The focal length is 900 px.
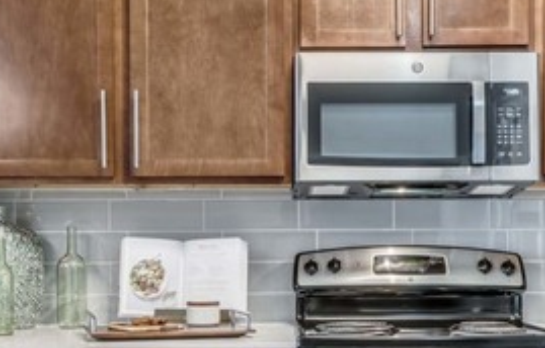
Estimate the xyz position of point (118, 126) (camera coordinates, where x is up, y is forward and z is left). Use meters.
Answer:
(0.14, 2.65, 0.45)

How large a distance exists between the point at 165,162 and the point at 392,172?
66 centimetres

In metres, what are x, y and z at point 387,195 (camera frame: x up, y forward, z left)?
(-0.07, 2.82, -0.36)

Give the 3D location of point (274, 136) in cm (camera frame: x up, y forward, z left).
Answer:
(11, 263, -1)

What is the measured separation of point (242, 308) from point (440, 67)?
0.97m

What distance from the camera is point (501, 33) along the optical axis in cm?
263

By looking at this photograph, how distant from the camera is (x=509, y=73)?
8.44ft

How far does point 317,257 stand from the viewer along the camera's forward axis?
9.25 ft

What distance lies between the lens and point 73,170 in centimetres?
264

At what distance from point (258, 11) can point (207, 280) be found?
85 cm

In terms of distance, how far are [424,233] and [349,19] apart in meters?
0.75

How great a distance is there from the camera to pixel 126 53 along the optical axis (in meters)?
2.67

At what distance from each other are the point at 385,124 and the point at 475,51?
0.34 metres

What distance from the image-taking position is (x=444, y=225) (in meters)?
2.91

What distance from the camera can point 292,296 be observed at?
2913 millimetres

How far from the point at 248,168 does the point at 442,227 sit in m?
0.71

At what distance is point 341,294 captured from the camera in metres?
2.78

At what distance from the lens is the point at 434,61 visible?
2.59 meters
